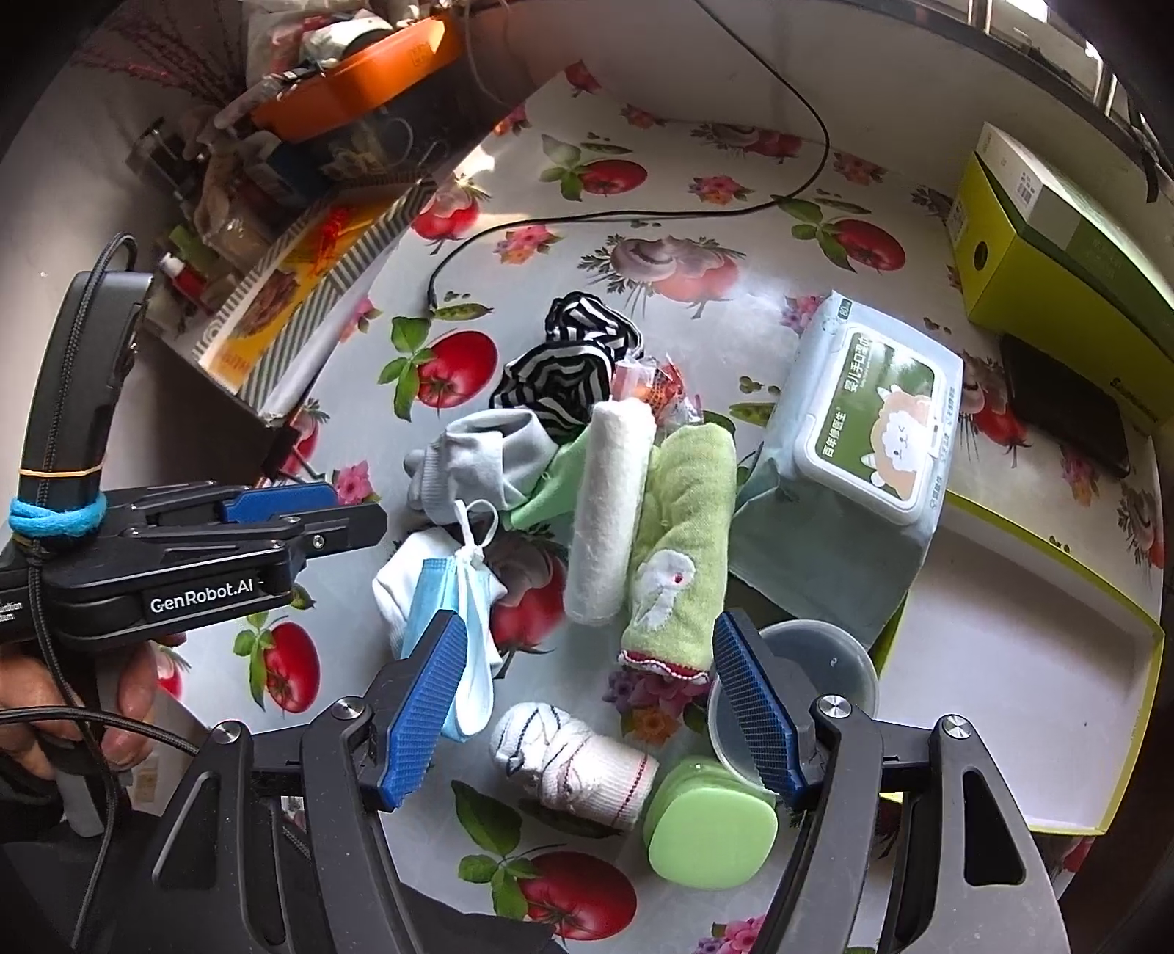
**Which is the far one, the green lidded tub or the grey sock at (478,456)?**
The grey sock

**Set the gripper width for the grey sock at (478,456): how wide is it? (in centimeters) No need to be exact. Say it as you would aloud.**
Five centimetres

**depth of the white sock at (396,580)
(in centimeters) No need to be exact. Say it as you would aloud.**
Twenty-two centimetres

